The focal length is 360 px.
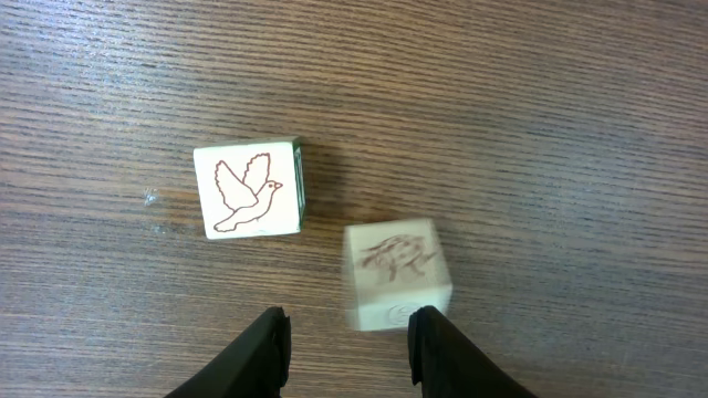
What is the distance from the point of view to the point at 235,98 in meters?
0.135

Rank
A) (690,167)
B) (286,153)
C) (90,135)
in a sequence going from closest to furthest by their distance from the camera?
(286,153)
(90,135)
(690,167)

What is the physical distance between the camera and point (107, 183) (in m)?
0.139

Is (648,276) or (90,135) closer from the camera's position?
(90,135)

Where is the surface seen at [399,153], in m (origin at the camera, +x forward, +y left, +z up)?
(0.144, -0.018, 0.019)

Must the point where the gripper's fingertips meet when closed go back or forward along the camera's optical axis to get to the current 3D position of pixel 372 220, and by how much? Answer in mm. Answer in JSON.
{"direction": "forward", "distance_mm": 55}

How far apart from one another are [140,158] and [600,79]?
0.186m

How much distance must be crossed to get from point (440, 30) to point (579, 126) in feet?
0.230

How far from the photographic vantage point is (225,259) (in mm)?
149

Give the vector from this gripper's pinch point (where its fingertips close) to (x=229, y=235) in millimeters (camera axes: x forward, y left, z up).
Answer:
(21, 40, 22)

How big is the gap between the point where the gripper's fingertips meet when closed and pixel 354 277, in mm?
30

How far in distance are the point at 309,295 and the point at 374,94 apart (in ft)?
0.290

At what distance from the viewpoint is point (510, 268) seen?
16.0 cm

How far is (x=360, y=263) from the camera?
12.6 cm

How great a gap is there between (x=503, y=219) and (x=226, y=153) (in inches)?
4.50

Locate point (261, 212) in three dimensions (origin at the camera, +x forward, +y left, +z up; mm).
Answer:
(114, 30, -4)

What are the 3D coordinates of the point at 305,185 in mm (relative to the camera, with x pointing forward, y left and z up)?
(145, 20, 6)

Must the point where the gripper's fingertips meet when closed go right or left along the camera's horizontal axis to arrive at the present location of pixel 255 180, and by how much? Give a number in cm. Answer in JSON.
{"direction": "left", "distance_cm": 3.0}

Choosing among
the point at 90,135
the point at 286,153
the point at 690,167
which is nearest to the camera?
the point at 286,153

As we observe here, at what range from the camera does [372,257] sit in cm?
12.6

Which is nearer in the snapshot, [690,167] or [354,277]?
[354,277]

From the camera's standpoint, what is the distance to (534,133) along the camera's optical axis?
14.7cm

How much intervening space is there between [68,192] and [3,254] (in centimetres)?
3.9

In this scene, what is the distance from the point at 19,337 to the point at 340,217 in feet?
0.478

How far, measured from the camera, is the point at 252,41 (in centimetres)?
13.2

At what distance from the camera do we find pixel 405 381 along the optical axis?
0.554ft
